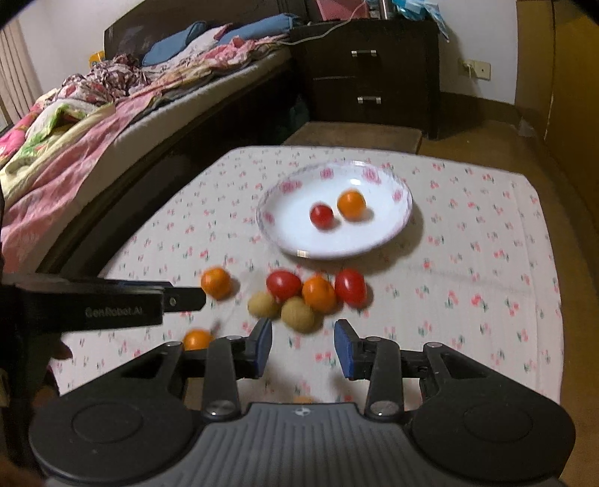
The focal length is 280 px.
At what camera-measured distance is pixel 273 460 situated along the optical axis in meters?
0.041

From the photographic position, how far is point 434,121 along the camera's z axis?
933 millimetres

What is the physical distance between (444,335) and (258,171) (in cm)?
40.1

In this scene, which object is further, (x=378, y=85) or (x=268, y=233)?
(x=378, y=85)

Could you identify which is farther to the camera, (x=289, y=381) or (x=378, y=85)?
(x=378, y=85)

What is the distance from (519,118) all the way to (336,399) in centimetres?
154.5

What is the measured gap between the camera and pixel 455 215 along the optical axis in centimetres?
31.6

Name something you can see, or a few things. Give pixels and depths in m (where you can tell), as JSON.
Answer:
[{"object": "red tomato", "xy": [321, 216], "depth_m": 0.323}, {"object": "dark drawer chest", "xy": [374, 75], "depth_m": 0.876}, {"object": "small orange", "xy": [351, 204], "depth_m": 0.321}, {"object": "bed", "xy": [94, 124], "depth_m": 0.388}, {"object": "white floral plate", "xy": [374, 240]}, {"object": "orange fruit", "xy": [319, 293], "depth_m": 0.252}]

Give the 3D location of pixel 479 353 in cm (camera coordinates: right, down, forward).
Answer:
(15.6, 8.3, 20.0)

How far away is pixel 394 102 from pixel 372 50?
0.753 ft

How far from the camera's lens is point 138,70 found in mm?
968

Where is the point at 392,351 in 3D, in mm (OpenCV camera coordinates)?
(30, 30, 86)

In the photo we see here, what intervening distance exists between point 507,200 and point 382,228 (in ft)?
0.673

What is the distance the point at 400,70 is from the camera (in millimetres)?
823

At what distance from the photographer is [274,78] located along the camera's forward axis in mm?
838

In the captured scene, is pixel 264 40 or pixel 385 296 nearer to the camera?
pixel 385 296

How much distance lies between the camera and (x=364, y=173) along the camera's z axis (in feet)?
1.221

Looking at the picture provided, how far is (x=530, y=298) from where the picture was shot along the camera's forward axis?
21.5cm
